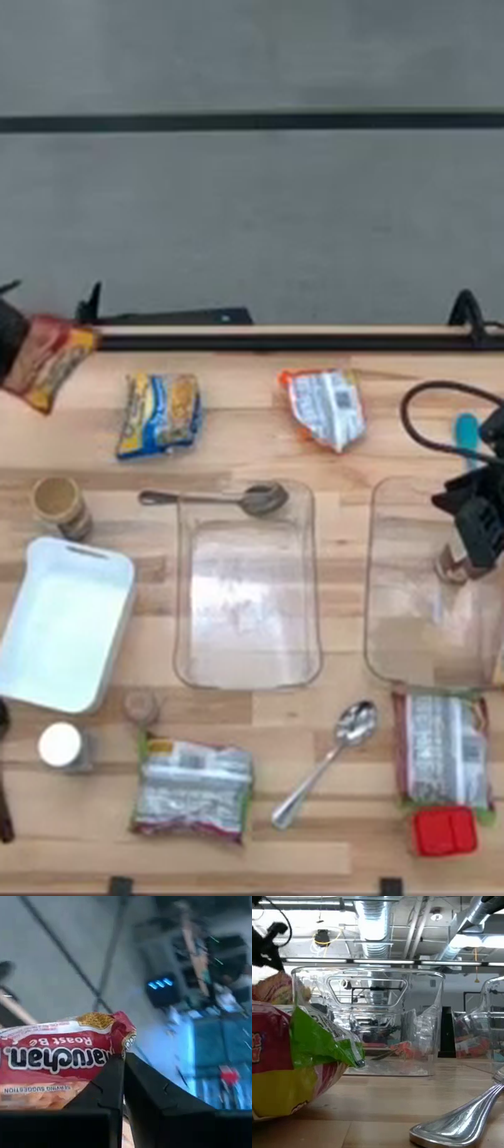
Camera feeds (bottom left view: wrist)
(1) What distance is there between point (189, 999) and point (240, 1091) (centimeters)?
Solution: 167.5 centimeters
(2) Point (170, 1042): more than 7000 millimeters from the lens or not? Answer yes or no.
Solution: no
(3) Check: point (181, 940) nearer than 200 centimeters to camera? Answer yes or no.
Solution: no
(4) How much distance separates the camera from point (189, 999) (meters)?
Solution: 3.961 meters
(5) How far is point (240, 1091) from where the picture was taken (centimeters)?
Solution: 375.5 centimeters
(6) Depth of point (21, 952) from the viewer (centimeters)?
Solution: 151.5 centimeters
